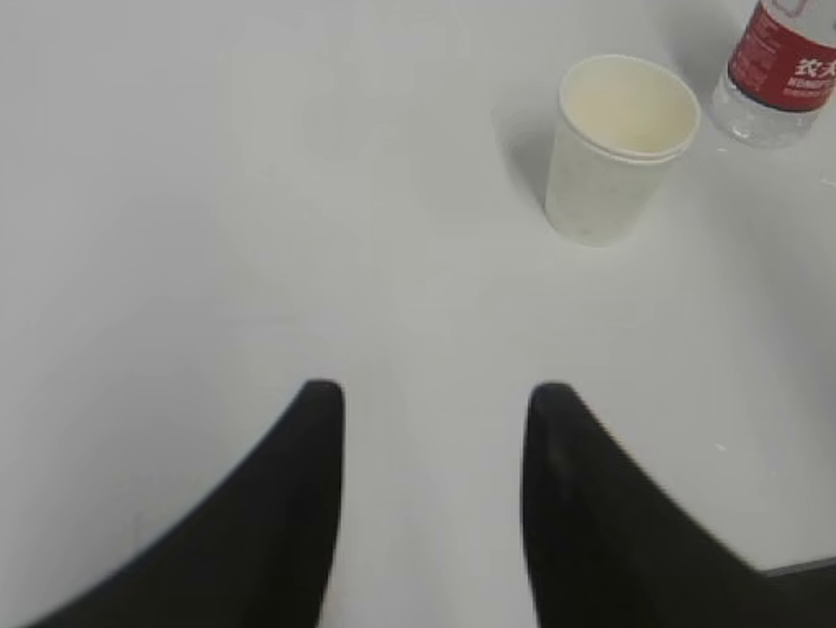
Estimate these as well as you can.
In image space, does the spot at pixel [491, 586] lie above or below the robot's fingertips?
below
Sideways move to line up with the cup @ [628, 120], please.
98 millimeters to the right
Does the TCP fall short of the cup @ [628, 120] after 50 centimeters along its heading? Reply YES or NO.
NO
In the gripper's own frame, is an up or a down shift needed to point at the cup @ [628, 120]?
down
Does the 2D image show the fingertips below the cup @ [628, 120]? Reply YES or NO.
YES
